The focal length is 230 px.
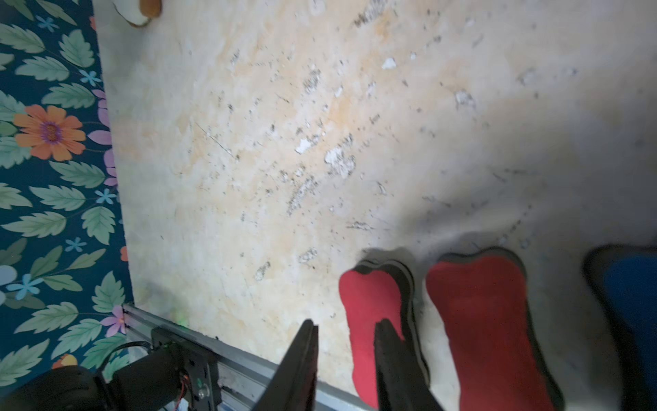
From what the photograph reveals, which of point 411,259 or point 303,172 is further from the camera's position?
point 303,172

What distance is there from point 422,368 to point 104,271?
2.234ft

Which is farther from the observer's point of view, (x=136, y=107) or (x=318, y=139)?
(x=136, y=107)

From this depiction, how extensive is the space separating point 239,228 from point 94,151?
556 mm

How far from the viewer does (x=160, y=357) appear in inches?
11.48

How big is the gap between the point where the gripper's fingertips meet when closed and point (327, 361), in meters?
0.09

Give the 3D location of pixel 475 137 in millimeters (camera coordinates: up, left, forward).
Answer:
(27, -62, 105)

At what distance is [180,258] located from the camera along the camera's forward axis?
308 millimetres

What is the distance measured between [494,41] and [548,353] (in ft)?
0.41

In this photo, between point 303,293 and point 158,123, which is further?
point 158,123

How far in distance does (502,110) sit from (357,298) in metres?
0.11

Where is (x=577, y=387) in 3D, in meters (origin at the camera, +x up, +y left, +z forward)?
(-0.070, -0.095, 0.091)

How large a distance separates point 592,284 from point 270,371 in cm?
23.0

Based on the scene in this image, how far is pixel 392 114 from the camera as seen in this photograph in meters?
0.13

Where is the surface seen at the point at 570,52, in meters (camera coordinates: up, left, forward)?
(0.051, -0.087, 0.085)

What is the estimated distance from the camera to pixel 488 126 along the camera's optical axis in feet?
0.33

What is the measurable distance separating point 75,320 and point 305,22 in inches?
26.96

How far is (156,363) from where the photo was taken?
0.933 ft

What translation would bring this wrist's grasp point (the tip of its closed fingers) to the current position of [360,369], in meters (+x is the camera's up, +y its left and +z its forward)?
(-0.035, -0.011, 0.030)

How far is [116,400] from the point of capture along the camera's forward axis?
0.812ft

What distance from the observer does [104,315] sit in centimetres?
49.6

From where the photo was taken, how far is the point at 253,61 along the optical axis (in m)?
0.19

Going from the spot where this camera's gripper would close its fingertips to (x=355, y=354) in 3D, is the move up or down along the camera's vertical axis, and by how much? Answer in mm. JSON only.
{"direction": "down", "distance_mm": 28}

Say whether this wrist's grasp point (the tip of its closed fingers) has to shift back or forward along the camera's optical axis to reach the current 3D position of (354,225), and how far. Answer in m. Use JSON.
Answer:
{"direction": "forward", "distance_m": 0.050}

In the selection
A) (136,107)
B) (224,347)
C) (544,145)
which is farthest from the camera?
(136,107)

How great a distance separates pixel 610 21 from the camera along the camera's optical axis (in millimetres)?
79

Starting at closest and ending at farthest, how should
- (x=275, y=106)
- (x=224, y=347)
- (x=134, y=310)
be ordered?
(x=275, y=106), (x=224, y=347), (x=134, y=310)
